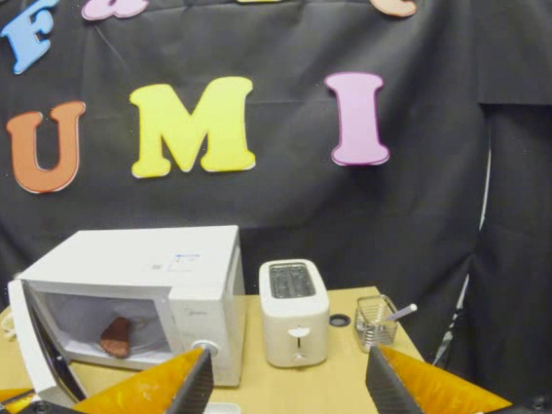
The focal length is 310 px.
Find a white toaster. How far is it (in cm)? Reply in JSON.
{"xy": [293, 289], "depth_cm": 61.1}
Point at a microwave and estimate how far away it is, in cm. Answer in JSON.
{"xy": [154, 277], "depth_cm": 47.5}
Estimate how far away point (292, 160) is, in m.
0.852
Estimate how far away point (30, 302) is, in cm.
43.2
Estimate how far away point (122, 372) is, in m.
0.519
